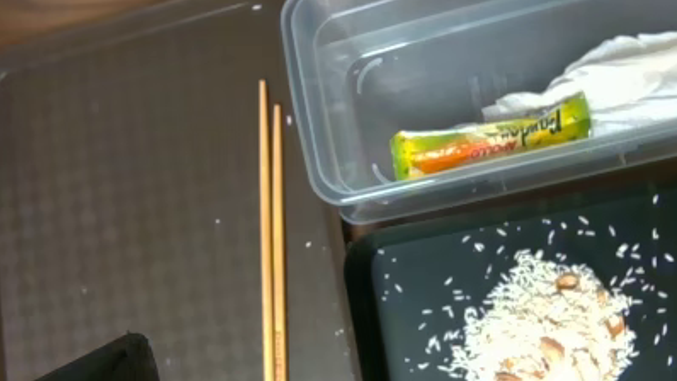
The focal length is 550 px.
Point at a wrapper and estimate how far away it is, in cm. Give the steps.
Pixel: (489, 142)
Endpoints: (393, 158), (589, 115)
Size in pixels = √((589 - 393)² + (158 - 115)²) = 201 px
Physical size ≈ 13.2 cm
Depth = focal length · physical size / size in pixels = 550 · 13.2 / 201 = 36.1 cm
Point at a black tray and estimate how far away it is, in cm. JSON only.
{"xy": [390, 272], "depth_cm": 39.2}
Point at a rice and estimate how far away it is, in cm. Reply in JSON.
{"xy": [543, 349], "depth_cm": 36.9}
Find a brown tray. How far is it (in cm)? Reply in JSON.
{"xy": [104, 221], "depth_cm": 42.8}
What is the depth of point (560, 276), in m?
0.375
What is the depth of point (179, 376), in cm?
40.3
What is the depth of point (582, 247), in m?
0.376
